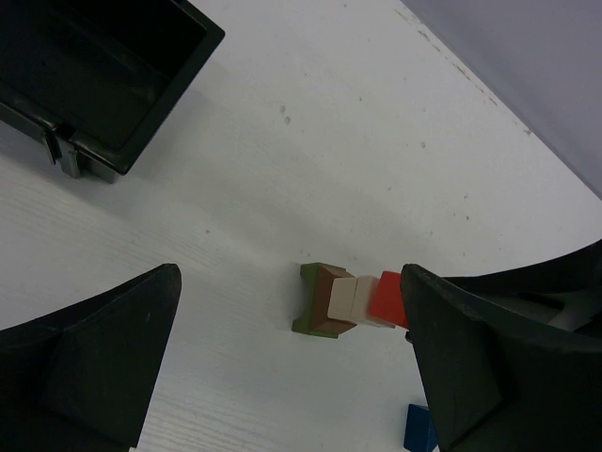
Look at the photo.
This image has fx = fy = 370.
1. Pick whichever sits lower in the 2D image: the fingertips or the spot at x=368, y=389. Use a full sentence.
In the 2D image, the spot at x=368, y=389 appears lower than the fingertips.
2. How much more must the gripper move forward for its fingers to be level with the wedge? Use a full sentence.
Counting only the direction the gripper points, the wedge is ahead of the jaw tips by 0.008 m.
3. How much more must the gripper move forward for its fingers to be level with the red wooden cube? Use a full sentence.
Counting only the direction the gripper points, the red wooden cube is ahead of the jaw tips by 0.035 m.
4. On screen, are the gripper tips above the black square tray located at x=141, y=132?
No.
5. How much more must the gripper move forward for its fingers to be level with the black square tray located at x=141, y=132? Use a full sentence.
Counting only the direction the gripper points, the black square tray is ahead of the jaw tips by 0.098 m.
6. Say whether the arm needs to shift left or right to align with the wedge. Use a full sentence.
Relative to my fingers, the wedge is on my right.
